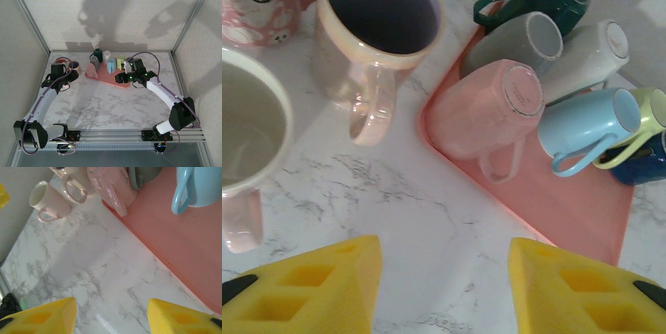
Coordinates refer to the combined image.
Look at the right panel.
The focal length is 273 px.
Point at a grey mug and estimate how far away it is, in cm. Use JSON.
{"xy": [520, 41], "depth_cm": 26.5}
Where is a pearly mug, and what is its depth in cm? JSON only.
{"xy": [378, 41], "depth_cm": 28.1}
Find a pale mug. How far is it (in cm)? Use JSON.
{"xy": [243, 132], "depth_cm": 22.4}
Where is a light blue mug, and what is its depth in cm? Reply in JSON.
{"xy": [575, 125], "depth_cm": 34.4}
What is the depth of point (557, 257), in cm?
7.6
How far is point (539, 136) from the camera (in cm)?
39.0
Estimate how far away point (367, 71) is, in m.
0.188
